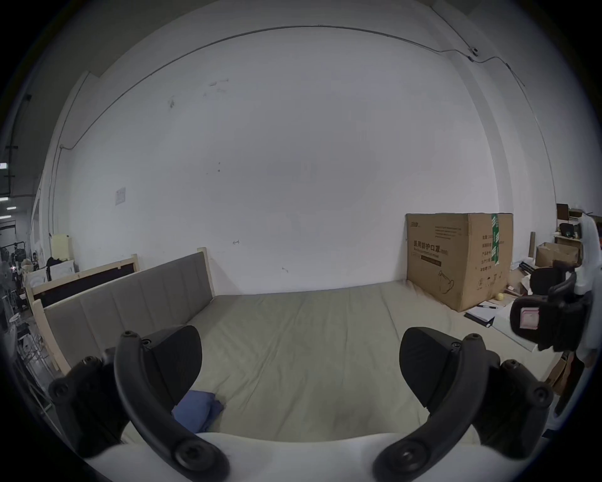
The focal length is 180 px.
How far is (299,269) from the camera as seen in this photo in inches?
48.67

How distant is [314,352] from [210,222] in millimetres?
1105

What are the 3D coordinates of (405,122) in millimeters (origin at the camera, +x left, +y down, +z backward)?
(-849, -975, -1074)

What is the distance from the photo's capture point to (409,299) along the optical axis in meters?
0.887

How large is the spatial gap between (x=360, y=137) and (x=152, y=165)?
70.17 inches

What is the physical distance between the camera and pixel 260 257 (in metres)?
1.231

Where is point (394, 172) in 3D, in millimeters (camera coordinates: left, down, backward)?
(-691, -511, -1139)

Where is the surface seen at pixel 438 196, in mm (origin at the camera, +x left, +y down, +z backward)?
(-1123, -367, -1145)

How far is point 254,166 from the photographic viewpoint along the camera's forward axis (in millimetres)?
1156

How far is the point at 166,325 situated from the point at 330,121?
164.4cm

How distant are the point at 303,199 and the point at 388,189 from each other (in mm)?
617

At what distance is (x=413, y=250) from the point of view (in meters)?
1.117

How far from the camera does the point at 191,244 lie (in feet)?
4.018

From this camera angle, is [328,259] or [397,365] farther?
[328,259]

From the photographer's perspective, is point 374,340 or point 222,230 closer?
point 374,340

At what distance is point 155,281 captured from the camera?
666mm

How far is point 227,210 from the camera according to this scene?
119.5 centimetres

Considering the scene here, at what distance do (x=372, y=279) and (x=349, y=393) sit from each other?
95.6cm

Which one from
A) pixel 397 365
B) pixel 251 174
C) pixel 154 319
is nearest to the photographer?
pixel 397 365

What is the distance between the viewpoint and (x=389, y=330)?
0.651 m

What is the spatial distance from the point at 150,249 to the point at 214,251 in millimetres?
707

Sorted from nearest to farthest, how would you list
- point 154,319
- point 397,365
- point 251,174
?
point 397,365
point 154,319
point 251,174
